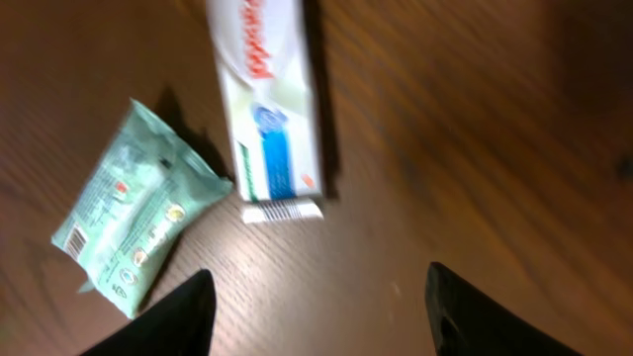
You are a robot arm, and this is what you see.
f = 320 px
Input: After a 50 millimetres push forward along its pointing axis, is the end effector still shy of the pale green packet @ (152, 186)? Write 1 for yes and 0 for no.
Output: 1
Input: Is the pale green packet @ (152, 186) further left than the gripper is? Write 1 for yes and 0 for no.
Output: 1
